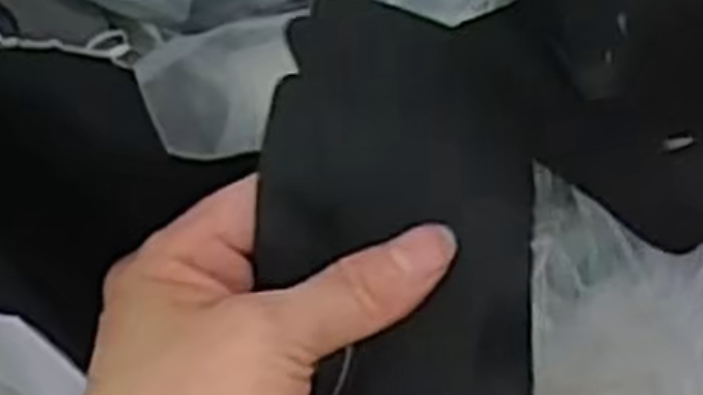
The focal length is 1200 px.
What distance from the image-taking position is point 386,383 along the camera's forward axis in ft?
1.042

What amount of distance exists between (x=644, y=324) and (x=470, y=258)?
12.5 centimetres

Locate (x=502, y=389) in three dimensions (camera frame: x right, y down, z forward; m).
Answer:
(0.040, 0.051, 0.315)

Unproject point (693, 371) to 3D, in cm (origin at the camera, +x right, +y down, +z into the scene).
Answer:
(11.6, 5.9, 40.6)

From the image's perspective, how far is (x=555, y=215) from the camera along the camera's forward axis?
433 mm

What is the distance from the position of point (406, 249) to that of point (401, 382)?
0.120ft

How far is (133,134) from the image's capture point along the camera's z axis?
339 millimetres

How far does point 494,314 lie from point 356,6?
91 millimetres

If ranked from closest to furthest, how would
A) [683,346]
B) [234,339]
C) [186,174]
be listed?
[234,339]
[186,174]
[683,346]

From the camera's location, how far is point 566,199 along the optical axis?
43.3 centimetres

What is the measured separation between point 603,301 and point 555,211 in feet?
0.120

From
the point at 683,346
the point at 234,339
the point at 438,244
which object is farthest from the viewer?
the point at 683,346

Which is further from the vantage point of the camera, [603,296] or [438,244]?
[603,296]

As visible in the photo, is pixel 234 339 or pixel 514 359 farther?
pixel 514 359

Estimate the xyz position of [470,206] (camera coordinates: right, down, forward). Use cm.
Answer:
(3.1, 0.2, 31.6)

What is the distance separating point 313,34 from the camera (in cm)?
32.6

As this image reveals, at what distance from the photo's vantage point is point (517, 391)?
0.318 metres

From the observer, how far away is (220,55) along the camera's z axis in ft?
1.366

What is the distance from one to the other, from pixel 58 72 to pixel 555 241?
189 millimetres

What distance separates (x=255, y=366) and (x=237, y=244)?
50 mm

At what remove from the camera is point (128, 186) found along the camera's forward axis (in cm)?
34.1

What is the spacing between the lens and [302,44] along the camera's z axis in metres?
0.327
